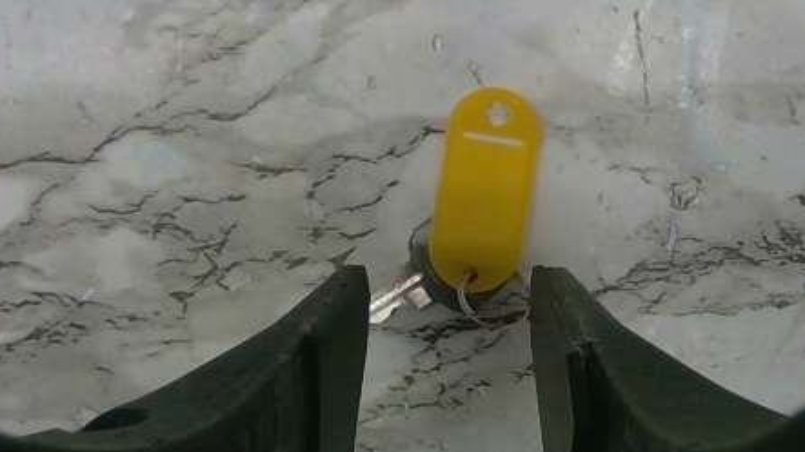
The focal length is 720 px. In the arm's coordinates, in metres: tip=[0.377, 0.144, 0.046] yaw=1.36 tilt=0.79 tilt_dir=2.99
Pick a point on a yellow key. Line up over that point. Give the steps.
Yellow key: pixel (480, 224)
Going straight down, the gripper lands at: (457, 259)
Offset right in the picture ~ 0.006 m
Offset up in the picture ~ 0.009 m
Picture right, in the arm's axes = (cos(yaw), sin(yaw)) = (cos(1.36), sin(1.36)) = (0.209, 0.978)
Picture up, in the arm's axes = (-sin(yaw), cos(yaw)) = (-0.978, 0.209)
Move = offset right * picture right + offset up * picture up = 0.006 * (0.209, 0.978) + 0.009 * (-0.978, 0.209) = (-0.008, 0.008) m
Target = tip + move = (0.377, 0.144) + (-0.008, 0.008) = (0.369, 0.152) m
Length of the move = sqrt((-0.008)**2 + 0.008**2) = 0.011 m
Lined up already (within 0.02 m)? 0.011 < 0.02, so yes
